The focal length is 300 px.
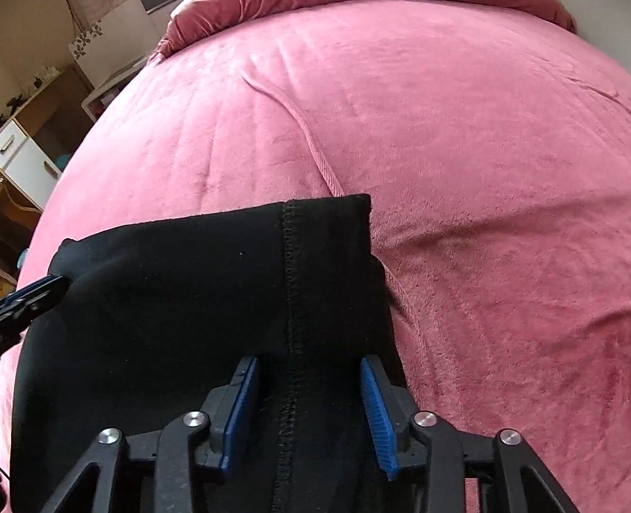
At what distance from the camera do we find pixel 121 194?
0.285m

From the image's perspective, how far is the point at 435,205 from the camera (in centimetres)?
18.3

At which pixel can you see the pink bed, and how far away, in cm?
(480,152), 20.1 cm

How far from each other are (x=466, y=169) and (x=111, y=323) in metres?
0.272

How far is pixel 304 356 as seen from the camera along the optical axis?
131mm

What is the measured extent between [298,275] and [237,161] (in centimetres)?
16.1

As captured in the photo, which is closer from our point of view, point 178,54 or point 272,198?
point 272,198

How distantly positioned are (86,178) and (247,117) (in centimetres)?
30.3

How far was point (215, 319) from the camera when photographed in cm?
14.3

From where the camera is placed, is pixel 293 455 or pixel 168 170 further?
pixel 168 170

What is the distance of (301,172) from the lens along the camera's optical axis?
0.218 metres

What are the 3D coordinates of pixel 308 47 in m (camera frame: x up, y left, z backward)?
(0.357, 0.010, -0.405)

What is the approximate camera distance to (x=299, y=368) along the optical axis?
0.130 metres

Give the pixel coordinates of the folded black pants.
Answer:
(197,296)

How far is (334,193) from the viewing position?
0.656 feet

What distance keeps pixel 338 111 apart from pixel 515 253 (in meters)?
0.202

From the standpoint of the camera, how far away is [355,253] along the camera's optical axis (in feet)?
0.483

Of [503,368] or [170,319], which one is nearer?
[503,368]

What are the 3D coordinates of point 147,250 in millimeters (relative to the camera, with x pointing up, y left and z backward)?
(6, 100, -155)
